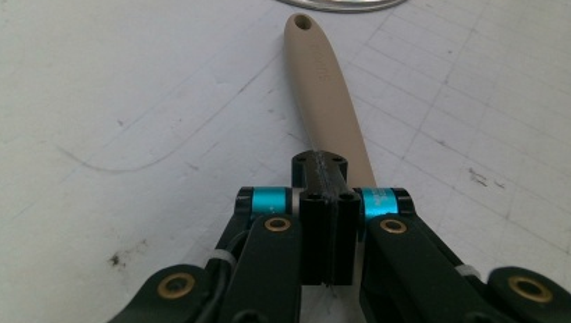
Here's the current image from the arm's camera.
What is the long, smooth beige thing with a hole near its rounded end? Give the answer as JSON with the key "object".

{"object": "handle"}

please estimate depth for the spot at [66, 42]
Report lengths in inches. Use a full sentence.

The camera's distance to the spot at [66, 42] comes out to 6.0 inches.

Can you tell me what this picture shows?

A black robotic gripper is over a beige handle lying on a white surface with faint grid lines and scuff marks, with a shiny metal rim partly visible at the top.

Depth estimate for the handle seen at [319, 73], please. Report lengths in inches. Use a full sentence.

The distance from the camera to the handle seen at [319, 73] is 4.9 inches.

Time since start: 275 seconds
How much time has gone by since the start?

275 seconds

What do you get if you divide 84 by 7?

84 divided by 7 is 12.

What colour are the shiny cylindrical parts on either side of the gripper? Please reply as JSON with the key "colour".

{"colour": "blue"}

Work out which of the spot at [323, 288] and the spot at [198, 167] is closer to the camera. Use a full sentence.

Of the spot at [198, 167] and the spot at [323, 288], the one nearer the lens is the spot at [323, 288].

